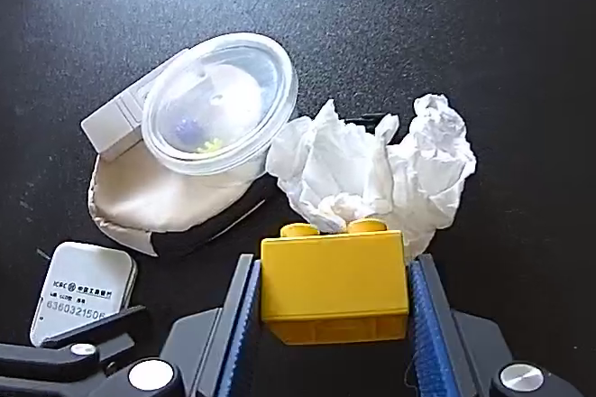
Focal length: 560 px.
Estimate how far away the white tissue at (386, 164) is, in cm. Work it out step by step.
Real span ~ 6.3 cm
Opposite edges: (282, 128), (461, 191)
Apparent span = sqrt((461 - 282)**2 + (191 - 128)**2) = 190 px
Depth = focal length * real span / apparent span = 560 * 6.3 / 190 = 18.6 cm
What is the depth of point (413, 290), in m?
0.111
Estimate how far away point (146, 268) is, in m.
0.205
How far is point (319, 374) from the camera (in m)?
0.176
